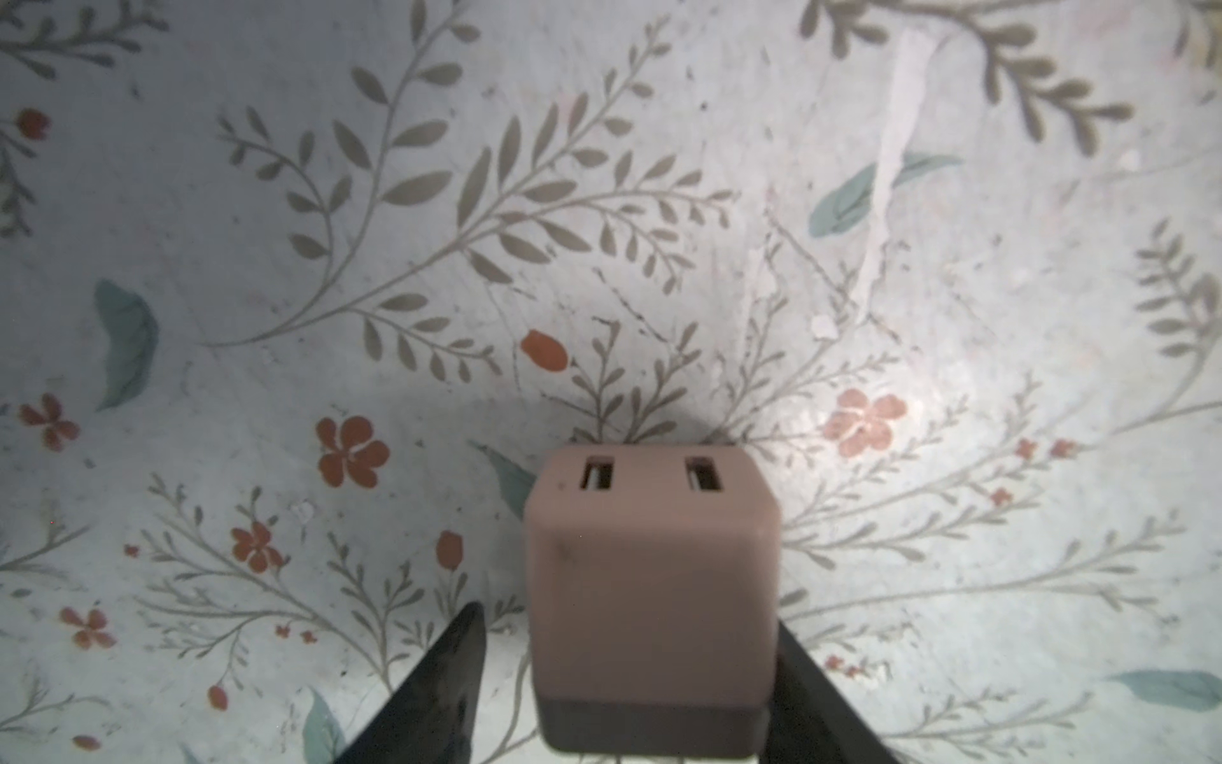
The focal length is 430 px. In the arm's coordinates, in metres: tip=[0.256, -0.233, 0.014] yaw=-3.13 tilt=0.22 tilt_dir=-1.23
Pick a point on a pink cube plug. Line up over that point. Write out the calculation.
Pink cube plug: pixel (650, 596)
Where the gripper would land: (608, 630)
Error right in the image ~ 0.007 m
Error up in the image ~ 0.028 m
Image right, in the arm's axes = (cos(yaw), sin(yaw)) = (cos(-3.13), sin(-3.13)) = (-1.000, -0.012)
Image up, in the arm's axes = (-sin(yaw), cos(yaw)) = (0.012, -1.000)
Move = error right * image right + error up * image up = 0.007 * (-1.000, -0.012) + 0.028 * (0.012, -1.000) = (-0.007, -0.028) m
Target = tip + move = (0.256, -0.233) + (-0.007, -0.028) = (0.249, -0.261) m
Length of the move = sqrt((-0.007)**2 + (-0.028)**2) = 0.029 m
Already lined up (within 0.02 m)? 0.029 >= 0.02, so no
